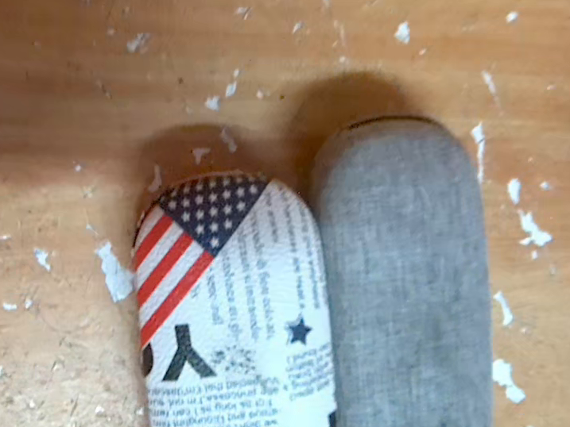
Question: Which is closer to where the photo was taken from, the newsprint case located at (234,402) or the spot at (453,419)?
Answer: The newsprint case located at (234,402)

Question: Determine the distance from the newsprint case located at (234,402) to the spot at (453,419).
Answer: 7.8 centimeters

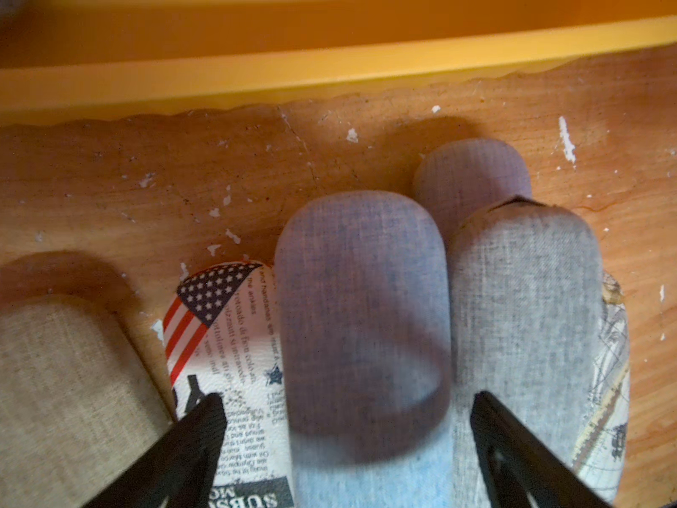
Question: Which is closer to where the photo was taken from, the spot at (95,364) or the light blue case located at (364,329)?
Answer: The light blue case located at (364,329)

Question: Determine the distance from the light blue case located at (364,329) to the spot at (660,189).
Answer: 25.0 centimeters

